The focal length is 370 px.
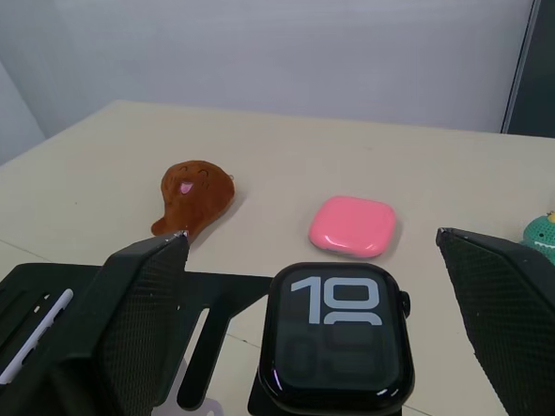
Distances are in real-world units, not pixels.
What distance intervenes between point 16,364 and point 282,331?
3.26 inches

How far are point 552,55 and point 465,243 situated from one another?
612 millimetres

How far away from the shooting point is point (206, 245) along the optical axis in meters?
0.400

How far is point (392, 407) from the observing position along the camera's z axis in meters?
0.074

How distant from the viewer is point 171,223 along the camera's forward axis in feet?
1.289

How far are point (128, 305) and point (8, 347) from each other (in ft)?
0.268

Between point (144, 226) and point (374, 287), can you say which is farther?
point (144, 226)

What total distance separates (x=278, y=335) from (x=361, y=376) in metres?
0.020

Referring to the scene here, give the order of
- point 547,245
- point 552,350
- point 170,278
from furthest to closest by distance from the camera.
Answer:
point 547,245 → point 170,278 → point 552,350

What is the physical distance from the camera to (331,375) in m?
0.078

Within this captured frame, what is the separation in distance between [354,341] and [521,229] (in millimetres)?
339

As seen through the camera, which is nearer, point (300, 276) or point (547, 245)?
point (300, 276)

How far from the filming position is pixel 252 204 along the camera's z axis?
445 mm

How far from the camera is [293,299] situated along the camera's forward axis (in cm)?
9.4

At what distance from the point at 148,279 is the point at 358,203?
0.332 meters

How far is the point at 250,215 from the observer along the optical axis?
429 millimetres

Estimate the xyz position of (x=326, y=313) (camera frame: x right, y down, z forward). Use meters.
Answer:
(0.012, 0.025, 0.089)

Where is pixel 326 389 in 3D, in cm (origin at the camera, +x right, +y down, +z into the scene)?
(1.0, 3.7, 7.6)

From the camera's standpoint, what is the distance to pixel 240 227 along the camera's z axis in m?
0.415

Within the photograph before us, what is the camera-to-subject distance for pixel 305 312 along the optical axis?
0.296 feet

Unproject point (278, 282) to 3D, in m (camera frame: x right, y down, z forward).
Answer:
(0.000, 0.020, 0.100)

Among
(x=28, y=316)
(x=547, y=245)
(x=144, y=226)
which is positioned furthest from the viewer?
(x=144, y=226)

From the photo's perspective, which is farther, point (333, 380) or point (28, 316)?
point (28, 316)
